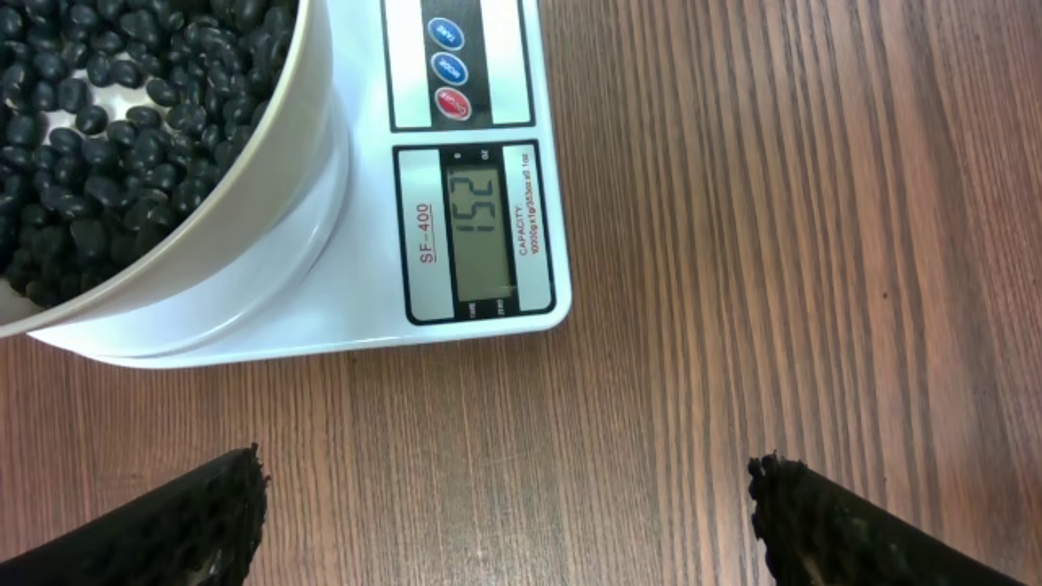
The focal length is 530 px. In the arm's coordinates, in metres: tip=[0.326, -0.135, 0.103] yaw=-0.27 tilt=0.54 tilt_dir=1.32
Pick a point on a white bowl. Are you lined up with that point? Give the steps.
White bowl: pixel (248, 202)
Going straight down, the gripper lands at: (524, 402)
Gap right in the picture ≈ -0.064 m
Gap up in the picture ≈ 0.057 m
Picture right, in the arm's axes = (cos(yaw), sin(yaw)) = (cos(-0.27), sin(-0.27)) = (0.964, -0.267)
Picture up, in the arm's axes = (-sin(yaw), cos(yaw)) = (0.267, 0.964)
Move = gap right × picture right + gap up × picture up = -0.064 × (0.964, -0.267) + 0.057 × (0.267, 0.964) = (-0.046, 0.072) m
Goal = tip + move = (0.326, -0.135) + (-0.046, 0.072) = (0.280, -0.063) m
Length of the move = √((-0.046)² + 0.072²) = 0.085 m
Lined up (within 0.02 m)? 0.085 ≥ 0.02, so no
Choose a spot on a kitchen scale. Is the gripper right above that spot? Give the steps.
Kitchen scale: pixel (414, 251)
Going straight down, the gripper lands at: (524, 402)
Gap right in the picture ≈ -0.042 m
Gap up in the picture ≈ 0.057 m
Picture right, in the arm's axes = (cos(yaw), sin(yaw)) = (cos(-0.27), sin(-0.27)) = (0.964, -0.267)
Picture up, in the arm's axes = (-sin(yaw), cos(yaw)) = (0.267, 0.964)
Move = gap right × picture right + gap up × picture up = -0.042 × (0.964, -0.267) + 0.057 × (0.267, 0.964) = (-0.025, 0.066) m
Goal = tip + move = (0.326, -0.135) + (-0.025, 0.066) = (0.301, -0.069) m
Length of the move = √((-0.025)² + 0.066²) = 0.071 m
Lined up (within 0.02 m)? 0.071 ≥ 0.02, so no
